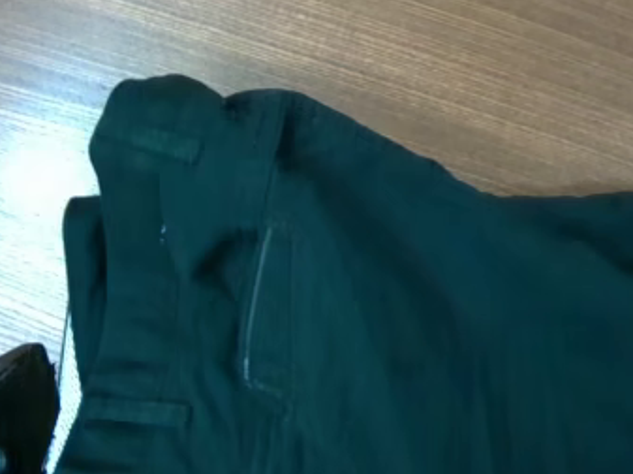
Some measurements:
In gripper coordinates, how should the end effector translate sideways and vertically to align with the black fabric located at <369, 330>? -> 7 mm to the right, then 154 mm down
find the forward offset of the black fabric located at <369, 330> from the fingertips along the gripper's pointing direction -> 182 mm
